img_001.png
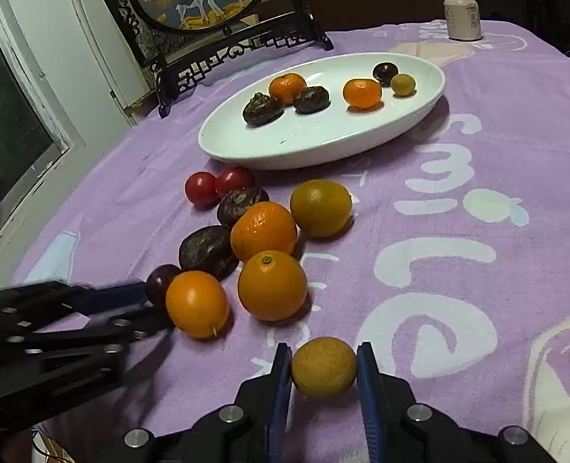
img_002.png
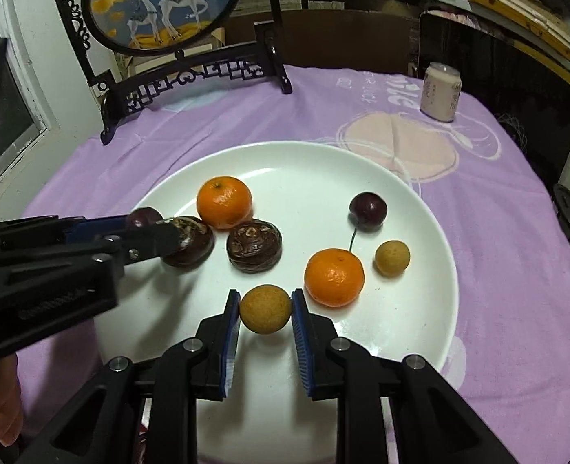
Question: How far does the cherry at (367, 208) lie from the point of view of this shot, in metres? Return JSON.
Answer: {"value_m": 0.181}

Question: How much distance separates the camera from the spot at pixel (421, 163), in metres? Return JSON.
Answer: {"value_m": 0.250}

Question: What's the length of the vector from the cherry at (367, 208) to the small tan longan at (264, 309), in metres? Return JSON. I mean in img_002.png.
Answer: {"value_m": 0.114}

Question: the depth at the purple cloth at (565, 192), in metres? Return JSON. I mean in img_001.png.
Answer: {"value_m": 0.148}

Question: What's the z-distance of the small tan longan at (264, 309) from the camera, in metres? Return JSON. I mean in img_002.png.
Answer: {"value_m": 0.108}

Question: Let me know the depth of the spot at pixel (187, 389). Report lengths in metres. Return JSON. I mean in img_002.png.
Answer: {"value_m": 0.054}

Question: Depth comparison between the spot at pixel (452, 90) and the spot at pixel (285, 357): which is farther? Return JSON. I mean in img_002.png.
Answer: {"value": "spot at pixel (452, 90)"}

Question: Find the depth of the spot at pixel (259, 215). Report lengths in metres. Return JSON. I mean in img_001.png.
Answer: {"value_m": 0.184}

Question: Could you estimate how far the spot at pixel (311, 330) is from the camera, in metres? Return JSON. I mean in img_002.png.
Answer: {"value_m": 0.087}

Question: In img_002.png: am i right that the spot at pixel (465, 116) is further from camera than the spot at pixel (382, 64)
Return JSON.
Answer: {"value": false}

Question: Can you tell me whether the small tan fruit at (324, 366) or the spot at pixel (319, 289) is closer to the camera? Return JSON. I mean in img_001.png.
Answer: {"value": "small tan fruit at (324, 366)"}

